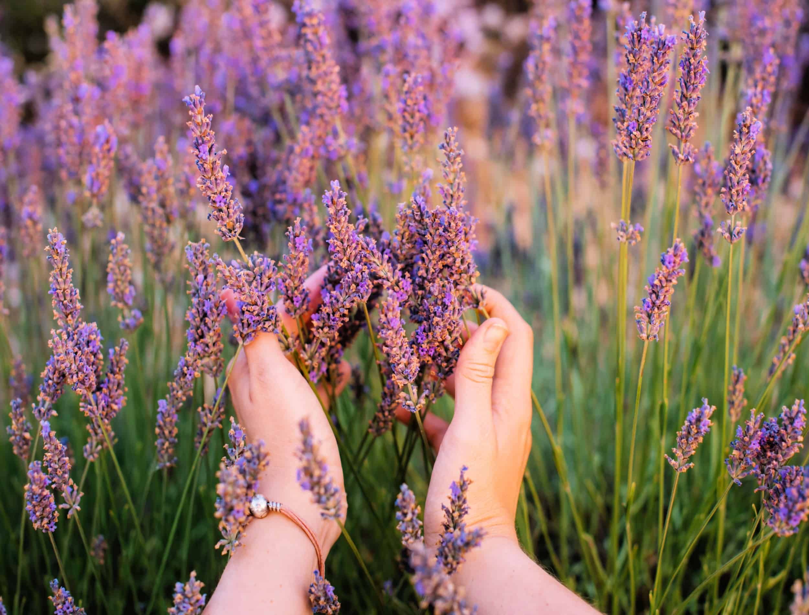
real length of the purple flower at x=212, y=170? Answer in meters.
It's about 0.082 m long.

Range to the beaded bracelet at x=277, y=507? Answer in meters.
0.482 m or so.

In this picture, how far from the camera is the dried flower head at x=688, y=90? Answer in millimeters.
Roughly 469 mm.

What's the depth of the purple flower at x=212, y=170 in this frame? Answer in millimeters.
The purple flower at x=212, y=170 sits about 451 mm away.

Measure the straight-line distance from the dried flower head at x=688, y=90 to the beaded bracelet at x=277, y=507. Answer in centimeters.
~32.3 cm

